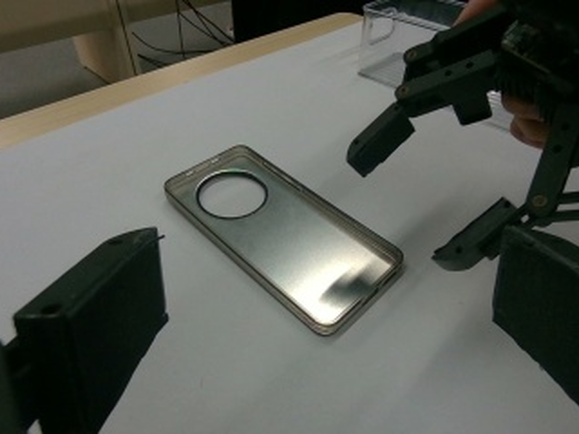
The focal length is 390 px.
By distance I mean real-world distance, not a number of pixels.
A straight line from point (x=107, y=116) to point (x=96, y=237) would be 16.4 cm long.
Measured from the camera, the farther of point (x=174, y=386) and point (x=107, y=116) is point (x=107, y=116).
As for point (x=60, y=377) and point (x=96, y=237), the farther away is point (x=96, y=237).
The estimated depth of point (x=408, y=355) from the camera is 21.0 cm.
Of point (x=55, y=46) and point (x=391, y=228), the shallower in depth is point (x=391, y=228).
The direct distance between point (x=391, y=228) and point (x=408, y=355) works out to 9.6 cm.
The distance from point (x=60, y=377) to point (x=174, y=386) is 14.8 cm.
